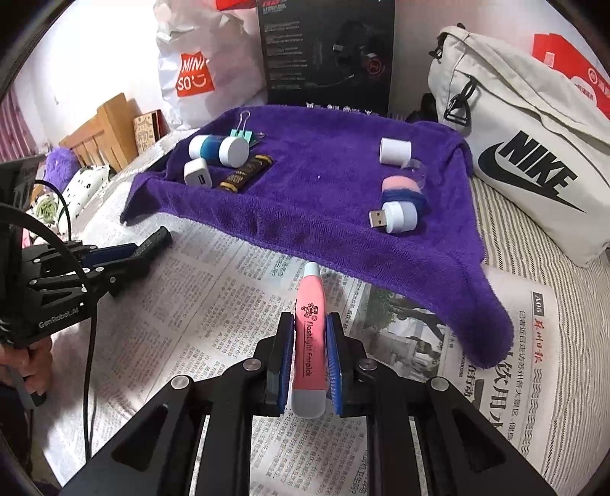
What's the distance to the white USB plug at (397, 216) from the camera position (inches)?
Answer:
6.1 inches
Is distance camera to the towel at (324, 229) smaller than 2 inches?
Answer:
no
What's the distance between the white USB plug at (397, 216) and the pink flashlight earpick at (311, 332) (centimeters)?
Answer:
9.9 centimeters
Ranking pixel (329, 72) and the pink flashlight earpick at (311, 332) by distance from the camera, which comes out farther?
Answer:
pixel (329, 72)
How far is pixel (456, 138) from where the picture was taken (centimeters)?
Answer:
20.0 centimeters
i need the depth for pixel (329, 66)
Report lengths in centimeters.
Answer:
26.2 centimeters
